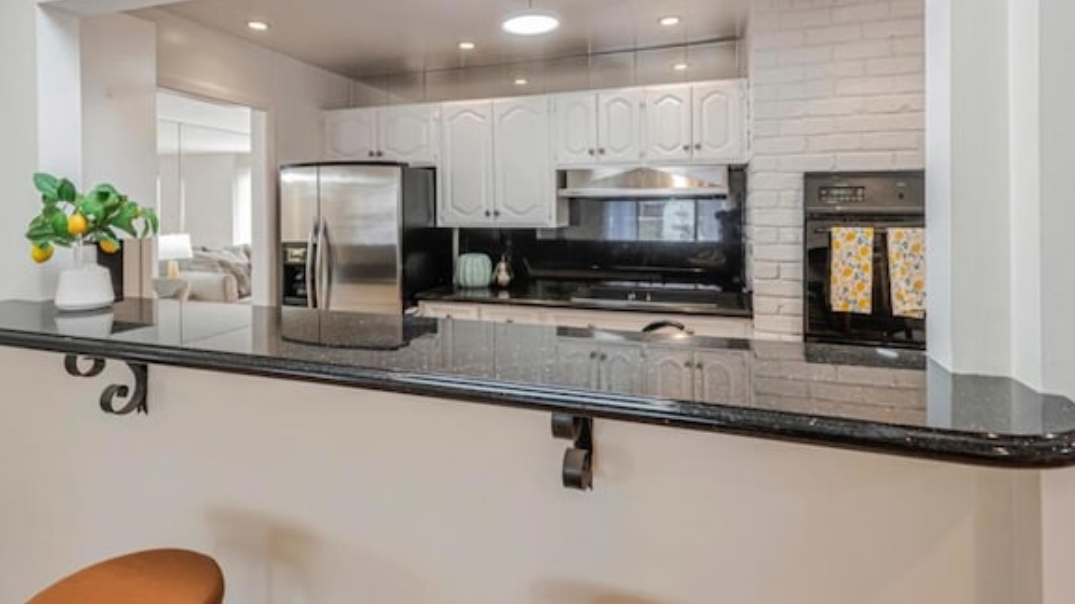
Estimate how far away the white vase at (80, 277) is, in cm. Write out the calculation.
Edge pixels: (81, 243), (81, 311)
Actual span ≈ 18.4 cm
Apparent span = 311 - 243 = 68 px
Focal length ≈ 600 px
Distance from the camera = focal length · actual span / apparent span = 600 · 18.4 / 68 = 162.4 cm
